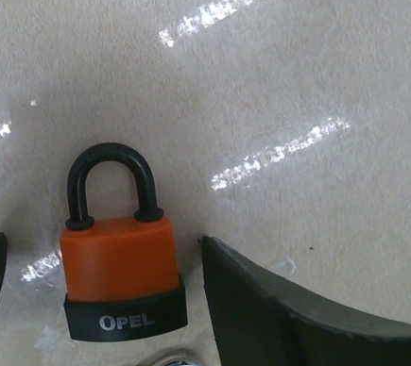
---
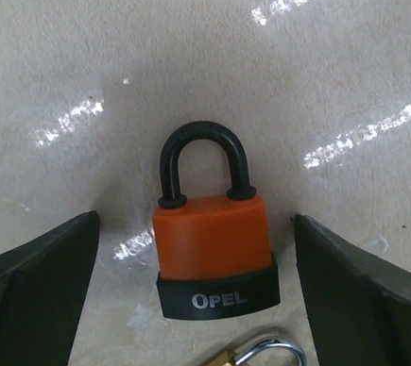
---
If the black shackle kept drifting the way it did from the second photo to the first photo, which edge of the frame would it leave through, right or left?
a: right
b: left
b
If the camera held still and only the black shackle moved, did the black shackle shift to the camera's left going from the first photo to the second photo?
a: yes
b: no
b
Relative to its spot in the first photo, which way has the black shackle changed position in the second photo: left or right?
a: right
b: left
a
